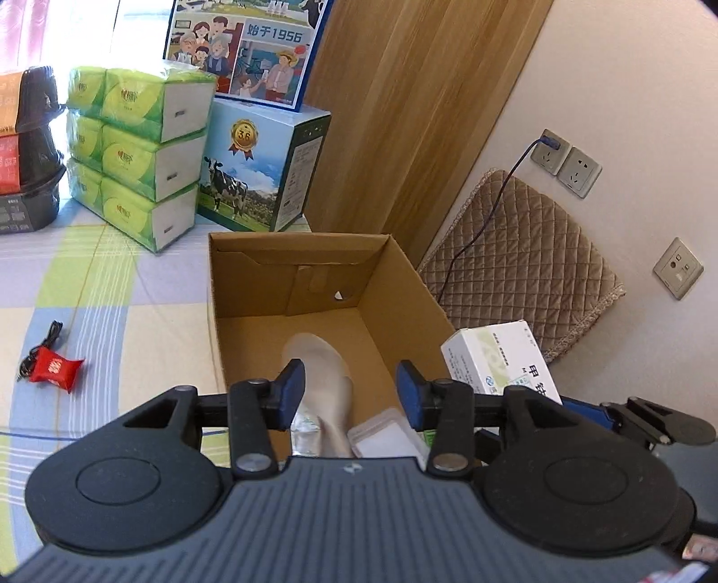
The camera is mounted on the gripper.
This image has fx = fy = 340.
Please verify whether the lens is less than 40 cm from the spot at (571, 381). No
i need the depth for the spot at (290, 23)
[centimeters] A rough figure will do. 33 cm
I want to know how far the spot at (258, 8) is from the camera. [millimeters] 311 mm
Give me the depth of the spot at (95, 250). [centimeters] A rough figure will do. 38 cm
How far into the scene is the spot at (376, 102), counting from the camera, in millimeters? 576 mm
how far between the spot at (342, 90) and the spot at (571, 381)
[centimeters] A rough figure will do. 76 cm
